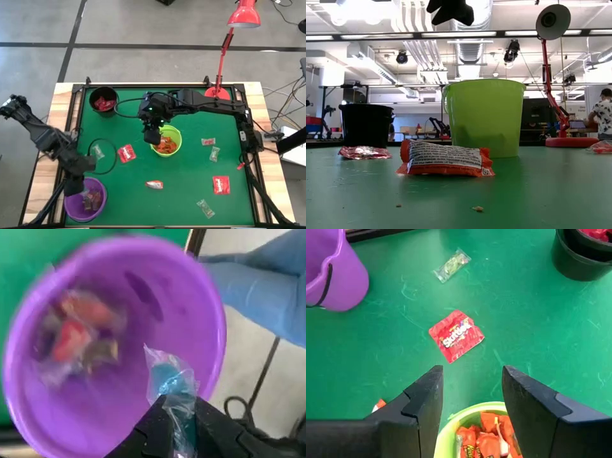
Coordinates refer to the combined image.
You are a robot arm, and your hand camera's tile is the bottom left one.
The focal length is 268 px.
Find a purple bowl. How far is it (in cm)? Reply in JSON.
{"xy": [31, 415], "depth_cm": 16.4}
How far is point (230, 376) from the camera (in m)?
1.891
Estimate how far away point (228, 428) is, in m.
0.076
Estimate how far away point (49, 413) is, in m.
0.191
